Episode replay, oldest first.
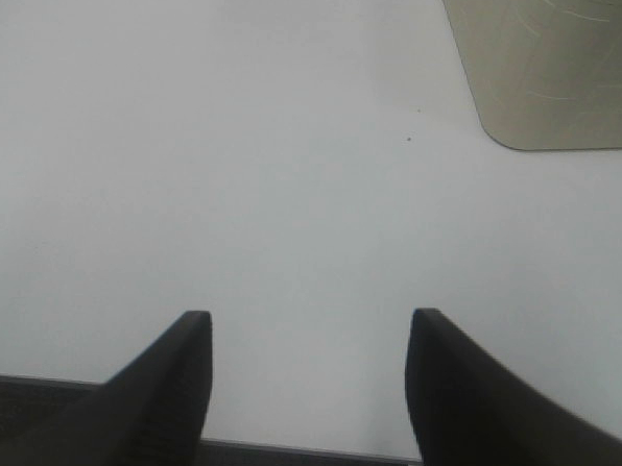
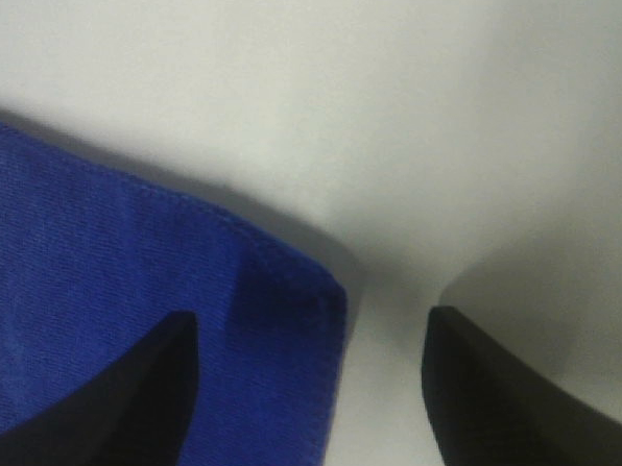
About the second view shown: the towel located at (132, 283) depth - 14.9 centimeters.
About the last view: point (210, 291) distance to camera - 14.1 centimeters.
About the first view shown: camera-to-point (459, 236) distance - 37.2 centimeters.
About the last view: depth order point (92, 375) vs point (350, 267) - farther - Point (92, 375).
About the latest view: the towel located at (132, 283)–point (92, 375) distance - 3.7 centimeters.
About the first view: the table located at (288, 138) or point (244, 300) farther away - The table located at (288, 138).
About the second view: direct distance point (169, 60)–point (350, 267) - 7.1 centimeters.
